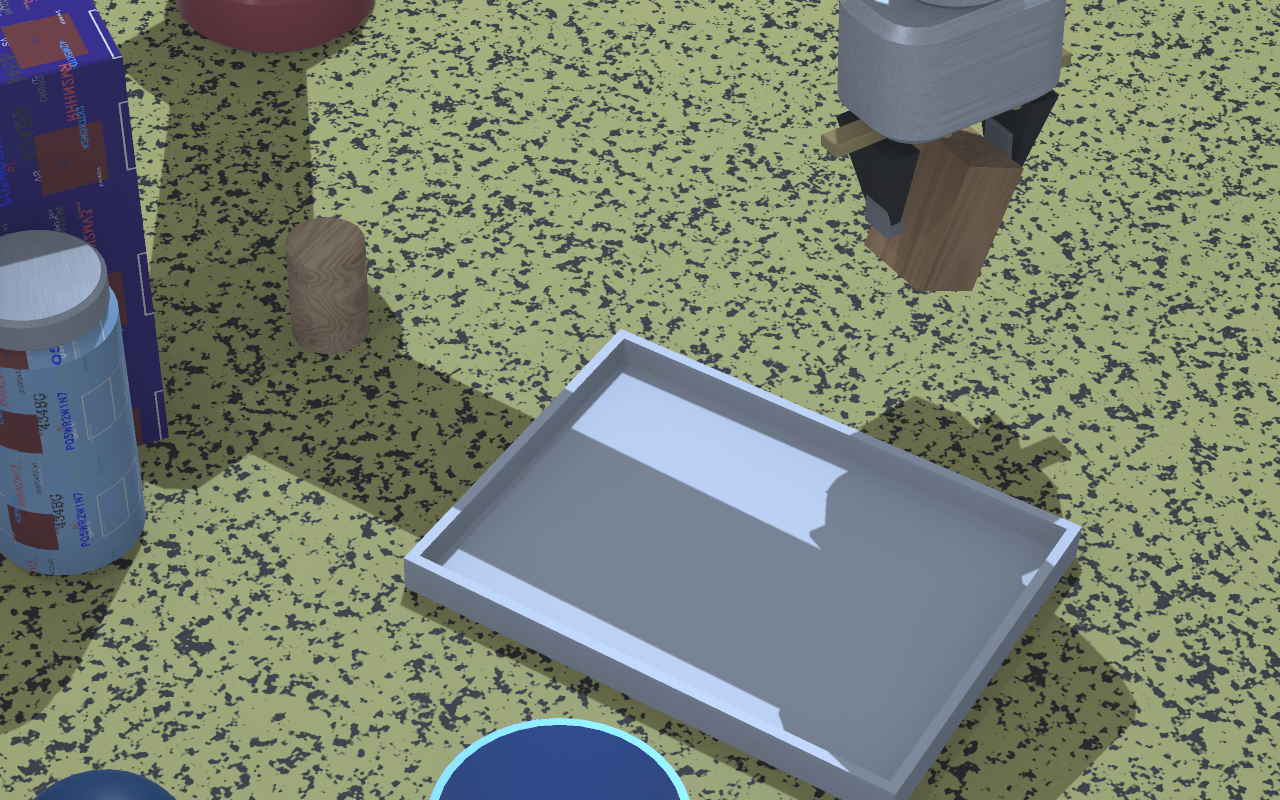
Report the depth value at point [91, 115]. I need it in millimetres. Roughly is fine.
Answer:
1021 millimeters
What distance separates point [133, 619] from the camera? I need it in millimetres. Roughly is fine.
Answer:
1070 millimeters
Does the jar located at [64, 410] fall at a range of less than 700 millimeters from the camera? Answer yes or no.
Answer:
no
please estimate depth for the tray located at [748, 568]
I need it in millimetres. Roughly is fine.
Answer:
1095 millimeters
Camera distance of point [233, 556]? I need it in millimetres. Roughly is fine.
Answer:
1096 millimeters
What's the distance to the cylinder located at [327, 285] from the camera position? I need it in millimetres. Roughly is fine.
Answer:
1159 millimeters
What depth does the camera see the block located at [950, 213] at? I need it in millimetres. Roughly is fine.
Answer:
1099 millimeters
